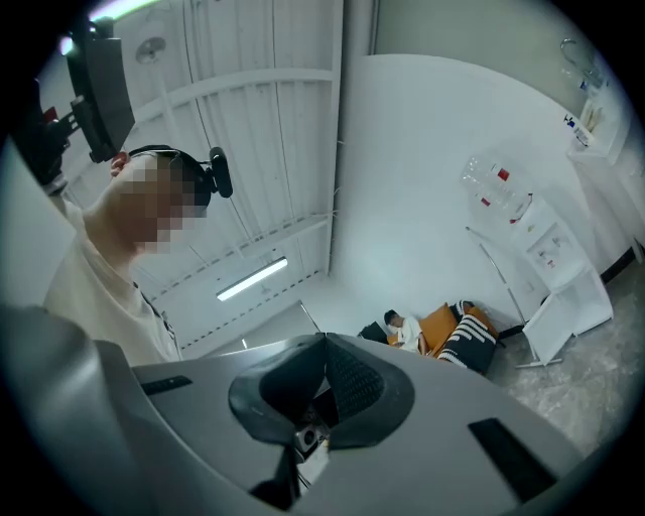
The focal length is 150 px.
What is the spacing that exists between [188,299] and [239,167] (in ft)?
7.487

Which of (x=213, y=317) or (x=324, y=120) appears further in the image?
(x=213, y=317)

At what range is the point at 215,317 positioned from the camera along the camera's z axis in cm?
280.4

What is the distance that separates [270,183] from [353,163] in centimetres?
104.3

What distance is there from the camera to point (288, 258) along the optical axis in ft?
9.678

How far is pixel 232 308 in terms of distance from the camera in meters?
2.963

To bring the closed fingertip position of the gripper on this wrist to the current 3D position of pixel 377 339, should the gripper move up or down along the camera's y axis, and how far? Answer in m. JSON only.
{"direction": "down", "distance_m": 1.445}

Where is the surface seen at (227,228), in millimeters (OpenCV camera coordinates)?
(-1254, -392, 1736)

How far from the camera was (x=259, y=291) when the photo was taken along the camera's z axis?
3.146 meters

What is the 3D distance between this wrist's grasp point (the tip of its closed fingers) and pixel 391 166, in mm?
1663

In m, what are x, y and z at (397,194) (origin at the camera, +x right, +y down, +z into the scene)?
(0.729, -0.661, 1.403)

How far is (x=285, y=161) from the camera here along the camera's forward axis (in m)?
1.611

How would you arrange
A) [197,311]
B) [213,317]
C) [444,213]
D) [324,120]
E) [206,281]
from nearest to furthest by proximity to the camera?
[444,213] → [324,120] → [206,281] → [197,311] → [213,317]

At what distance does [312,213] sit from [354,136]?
132.1cm

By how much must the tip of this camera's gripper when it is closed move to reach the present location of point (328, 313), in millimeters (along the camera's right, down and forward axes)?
(62, 1244, 3382)

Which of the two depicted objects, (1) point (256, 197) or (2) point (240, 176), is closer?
(2) point (240, 176)

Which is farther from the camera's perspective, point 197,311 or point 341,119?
point 197,311

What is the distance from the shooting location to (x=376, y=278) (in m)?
2.424

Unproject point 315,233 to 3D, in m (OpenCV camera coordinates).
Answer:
(-0.185, -0.487, 2.869)

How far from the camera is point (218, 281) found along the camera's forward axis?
2.212 metres

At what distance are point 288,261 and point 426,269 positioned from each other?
238.6 centimetres

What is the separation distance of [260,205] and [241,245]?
2.205 ft

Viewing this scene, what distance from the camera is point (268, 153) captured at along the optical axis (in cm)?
142.5

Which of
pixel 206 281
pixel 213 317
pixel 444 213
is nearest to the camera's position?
pixel 444 213

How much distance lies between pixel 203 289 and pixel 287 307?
2.064 m

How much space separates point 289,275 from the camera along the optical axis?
3.413m

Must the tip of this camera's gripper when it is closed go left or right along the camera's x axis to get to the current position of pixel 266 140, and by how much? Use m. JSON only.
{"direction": "left", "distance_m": 0.612}
